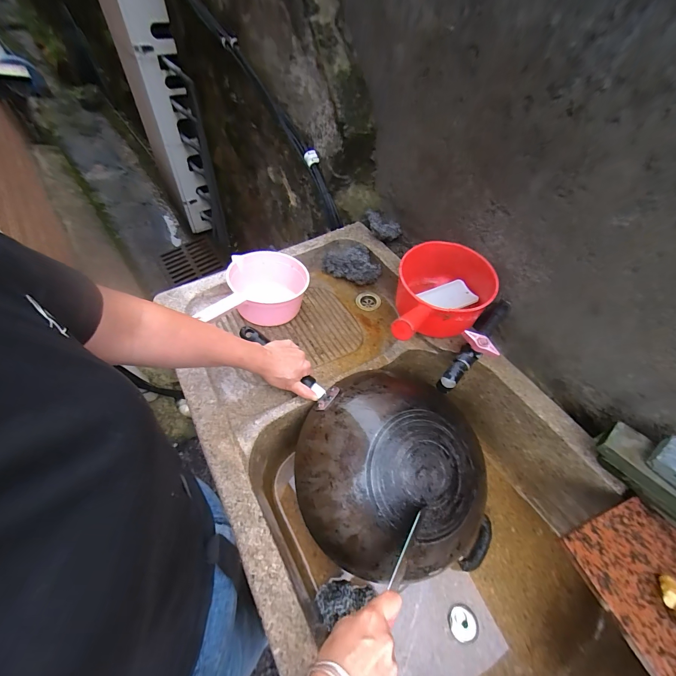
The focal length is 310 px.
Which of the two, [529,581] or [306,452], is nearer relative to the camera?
[306,452]

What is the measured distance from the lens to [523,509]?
64.8 centimetres

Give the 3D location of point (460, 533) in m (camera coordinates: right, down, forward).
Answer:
(0.189, 0.301, 0.483)

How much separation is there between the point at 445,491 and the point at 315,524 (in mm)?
206

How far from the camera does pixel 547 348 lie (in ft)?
1.92

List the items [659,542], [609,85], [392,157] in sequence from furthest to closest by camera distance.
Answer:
1. [392,157]
2. [659,542]
3. [609,85]

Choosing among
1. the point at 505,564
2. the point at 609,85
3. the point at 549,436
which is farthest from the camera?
the point at 505,564

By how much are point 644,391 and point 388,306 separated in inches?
19.30

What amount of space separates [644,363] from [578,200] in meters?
0.24

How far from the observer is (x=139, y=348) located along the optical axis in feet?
1.22

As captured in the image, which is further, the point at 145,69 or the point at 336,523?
the point at 145,69

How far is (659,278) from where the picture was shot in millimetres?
376

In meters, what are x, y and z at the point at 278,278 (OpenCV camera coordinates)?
(-0.148, -0.148, 0.784)

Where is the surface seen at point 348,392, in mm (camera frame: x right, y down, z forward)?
(19, 93, 538)

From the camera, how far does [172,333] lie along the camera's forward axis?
0.39 meters

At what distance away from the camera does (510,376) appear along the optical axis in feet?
1.89

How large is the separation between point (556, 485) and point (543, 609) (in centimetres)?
21.5

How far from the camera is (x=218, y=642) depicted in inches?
12.66

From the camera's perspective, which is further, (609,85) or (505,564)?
(505,564)

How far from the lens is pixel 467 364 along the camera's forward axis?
526 millimetres

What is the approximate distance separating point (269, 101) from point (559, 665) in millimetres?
1615

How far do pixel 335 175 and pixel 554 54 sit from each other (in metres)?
0.62

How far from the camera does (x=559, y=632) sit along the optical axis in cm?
53.6
